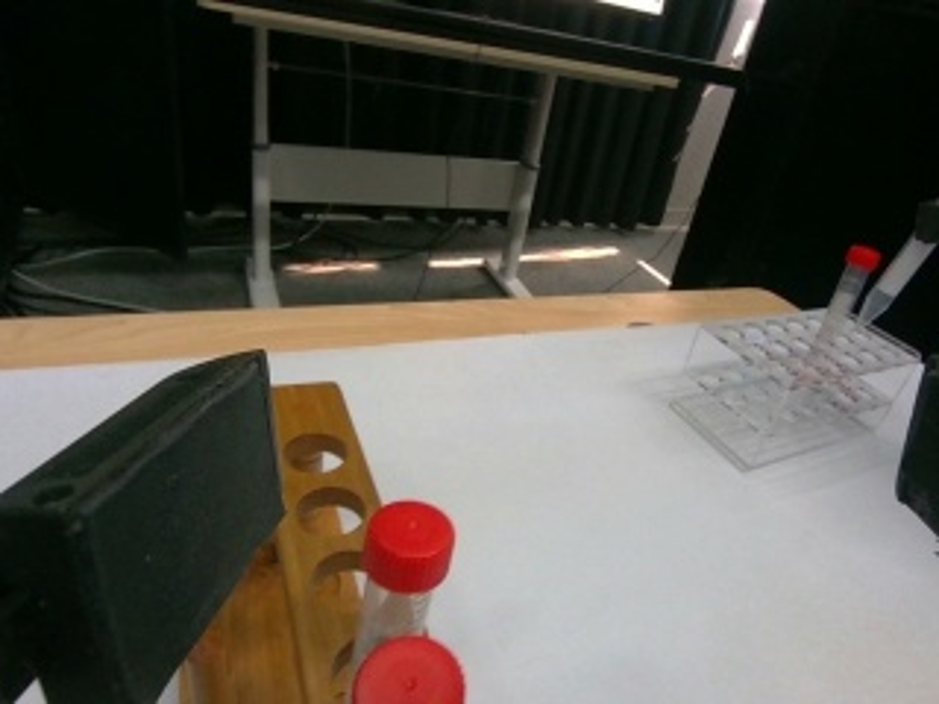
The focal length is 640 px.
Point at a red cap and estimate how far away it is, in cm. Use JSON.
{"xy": [409, 547], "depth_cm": 14.3}
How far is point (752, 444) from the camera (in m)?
0.448
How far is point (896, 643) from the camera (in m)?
0.321
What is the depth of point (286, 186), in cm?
168.0
